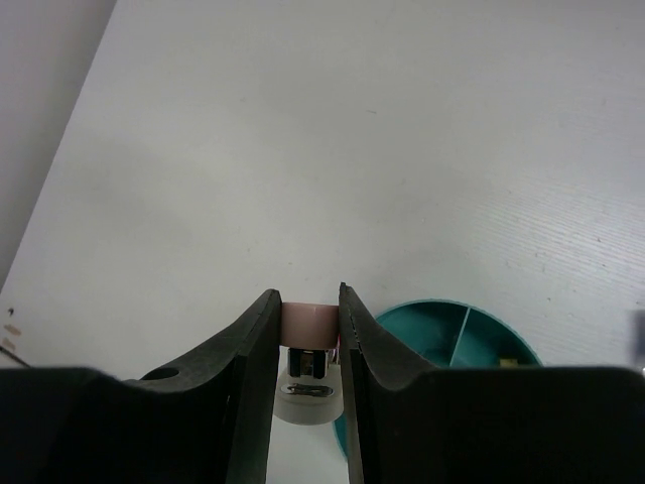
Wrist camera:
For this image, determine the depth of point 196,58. Approximately 18.8in
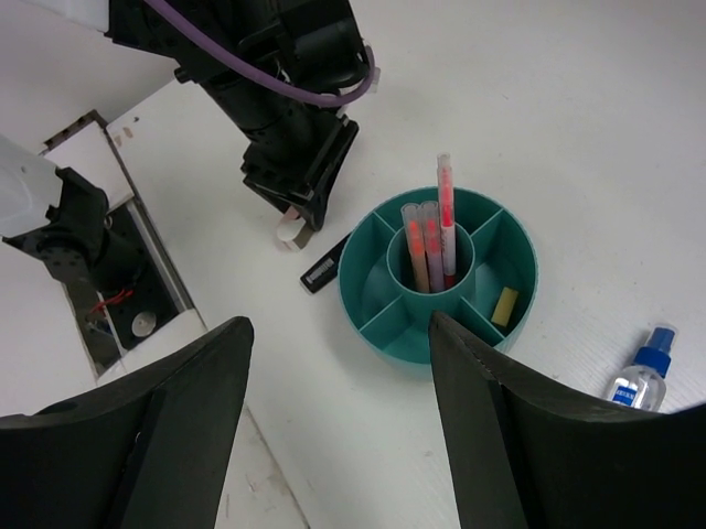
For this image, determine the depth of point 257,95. Approximately 12.4in
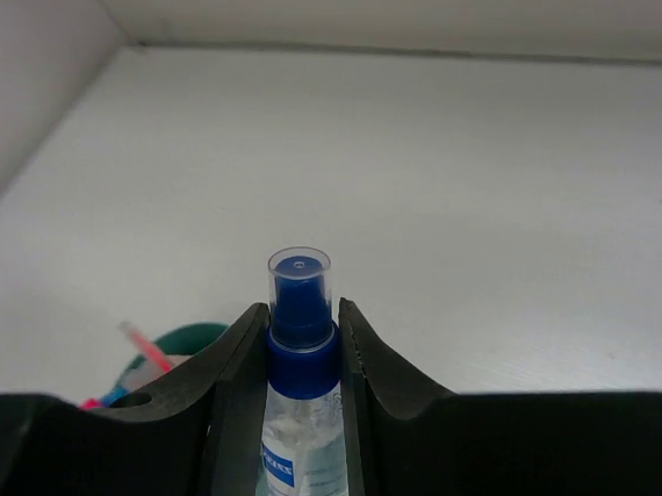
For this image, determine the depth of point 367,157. Approximately 21.6in
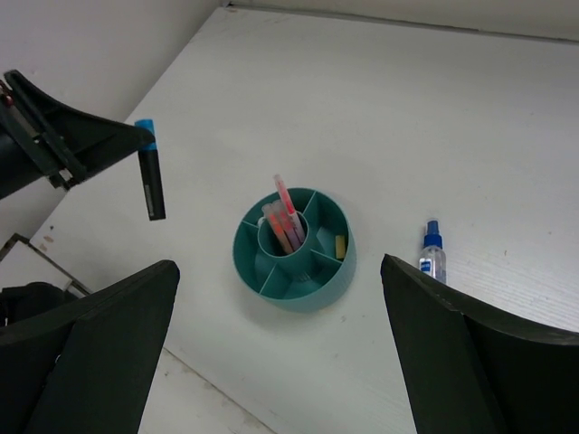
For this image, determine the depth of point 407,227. Approximately 19.5in
